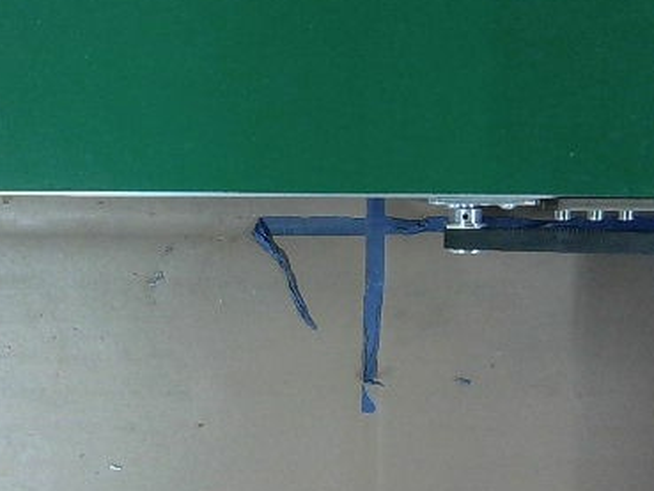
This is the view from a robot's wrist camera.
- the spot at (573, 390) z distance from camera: 455 mm
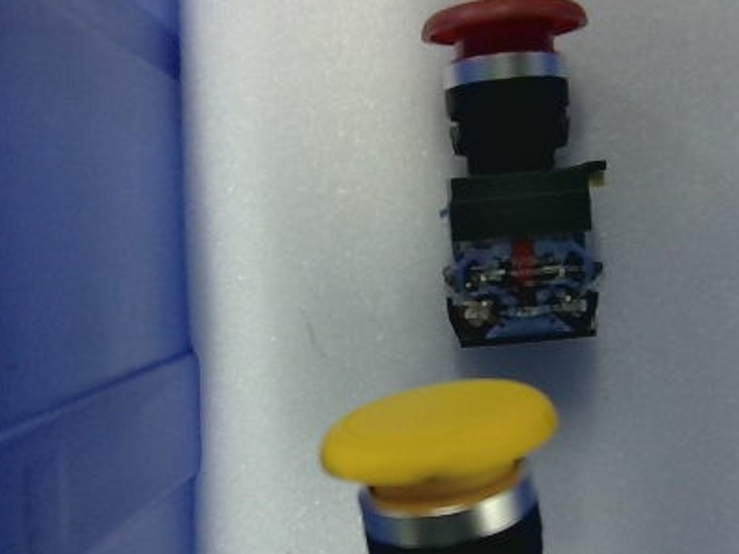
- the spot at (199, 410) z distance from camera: 240 mm
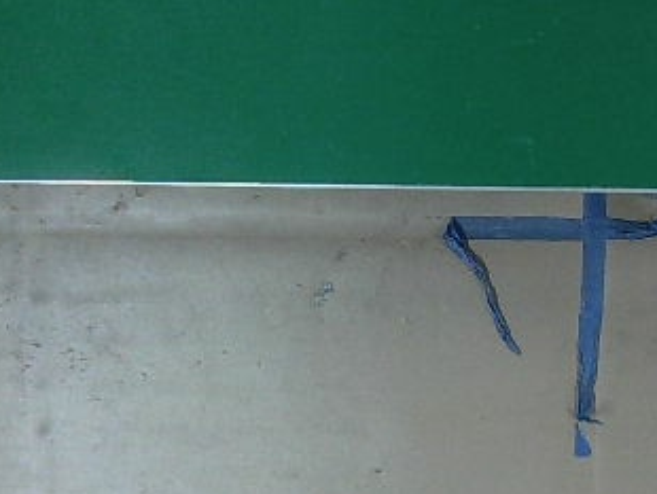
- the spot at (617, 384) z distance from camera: 420 mm
